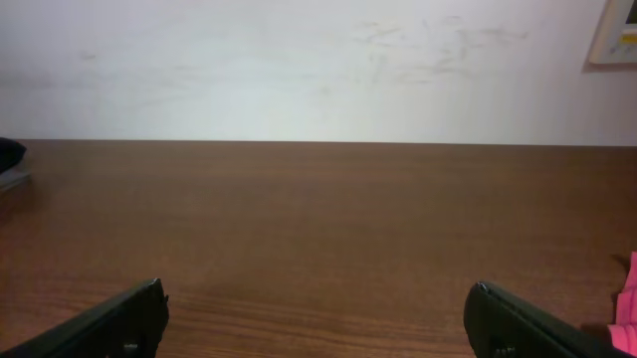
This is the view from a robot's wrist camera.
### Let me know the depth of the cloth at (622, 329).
24.3cm

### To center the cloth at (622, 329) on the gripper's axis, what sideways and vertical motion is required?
Right: 23.2cm, down: 13.4cm

